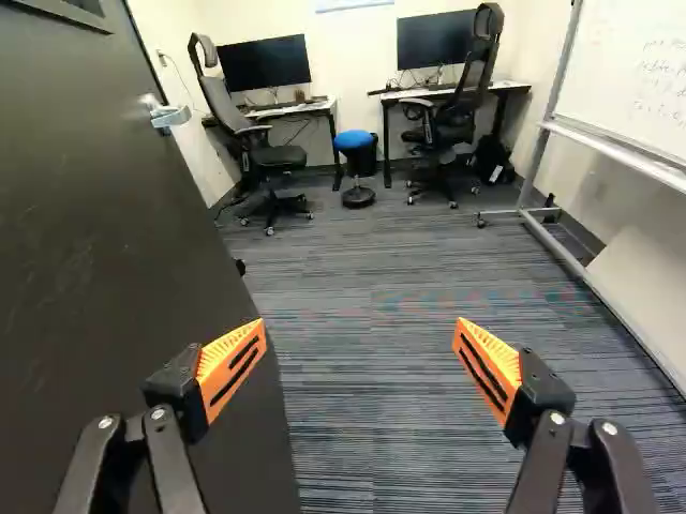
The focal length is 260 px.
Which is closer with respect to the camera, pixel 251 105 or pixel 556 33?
pixel 556 33

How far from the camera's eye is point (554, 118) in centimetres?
140.0

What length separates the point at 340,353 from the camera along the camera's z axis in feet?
3.810

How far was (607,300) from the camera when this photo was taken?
1127mm

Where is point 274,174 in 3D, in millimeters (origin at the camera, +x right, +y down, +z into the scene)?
(-576, -699, 1892)

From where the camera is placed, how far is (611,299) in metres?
1.134

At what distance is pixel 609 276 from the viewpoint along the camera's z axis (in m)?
1.196

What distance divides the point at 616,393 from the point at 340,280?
1.298m

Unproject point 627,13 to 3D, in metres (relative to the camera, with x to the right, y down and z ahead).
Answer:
(1.081, -0.997, 0.915)

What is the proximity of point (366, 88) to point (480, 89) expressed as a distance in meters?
1.264

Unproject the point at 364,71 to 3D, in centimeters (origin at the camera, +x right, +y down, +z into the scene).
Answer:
(12.3, -190.1, 244.7)

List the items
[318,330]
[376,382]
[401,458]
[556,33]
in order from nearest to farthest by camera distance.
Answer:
[401,458]
[376,382]
[318,330]
[556,33]

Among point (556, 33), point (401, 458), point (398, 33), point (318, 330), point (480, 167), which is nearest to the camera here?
point (401, 458)

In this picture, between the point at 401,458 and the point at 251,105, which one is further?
the point at 251,105

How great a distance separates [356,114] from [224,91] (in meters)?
1.315

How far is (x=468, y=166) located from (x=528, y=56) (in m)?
0.979

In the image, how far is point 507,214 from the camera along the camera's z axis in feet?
6.097

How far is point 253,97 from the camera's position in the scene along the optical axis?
2.623 meters

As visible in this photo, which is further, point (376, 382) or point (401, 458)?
point (376, 382)

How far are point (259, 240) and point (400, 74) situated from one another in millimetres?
2075

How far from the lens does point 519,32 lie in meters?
2.179

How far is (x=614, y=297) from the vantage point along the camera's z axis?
45.35 inches

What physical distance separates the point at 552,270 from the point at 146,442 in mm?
1809
